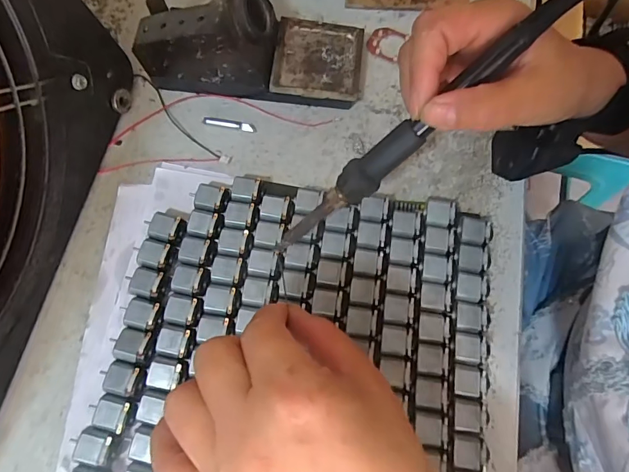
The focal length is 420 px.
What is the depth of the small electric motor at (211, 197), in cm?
30.5
